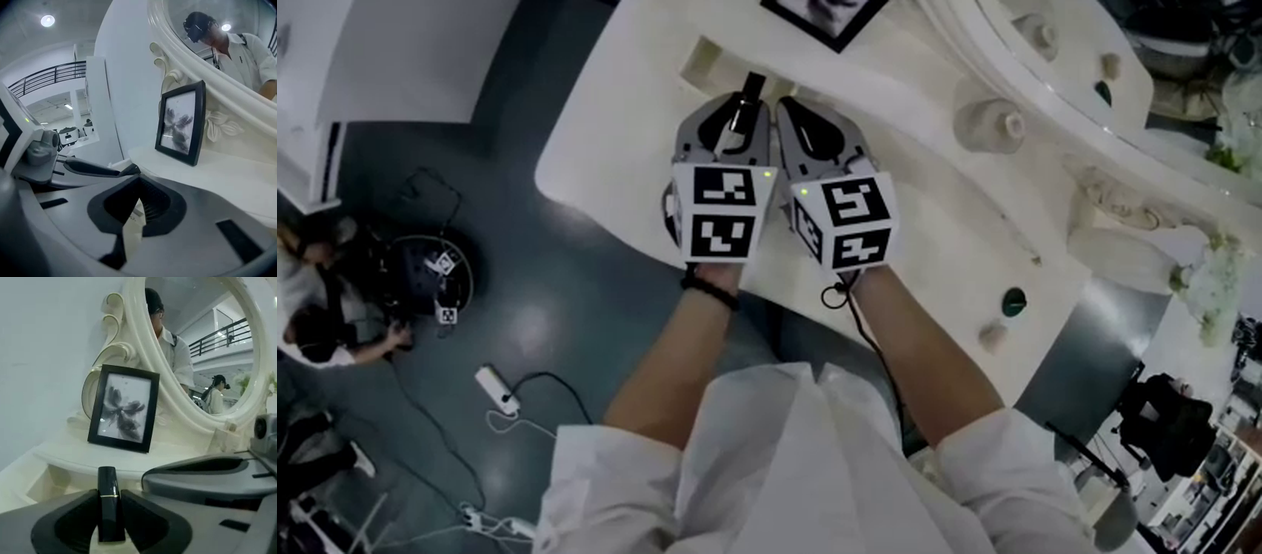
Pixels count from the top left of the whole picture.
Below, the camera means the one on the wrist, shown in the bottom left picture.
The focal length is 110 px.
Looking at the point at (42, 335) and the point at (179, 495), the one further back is the point at (42, 335).
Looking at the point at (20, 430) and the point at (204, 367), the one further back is the point at (204, 367).
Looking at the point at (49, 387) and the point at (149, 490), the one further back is the point at (49, 387).
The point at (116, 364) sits 0.24 m from the camera.
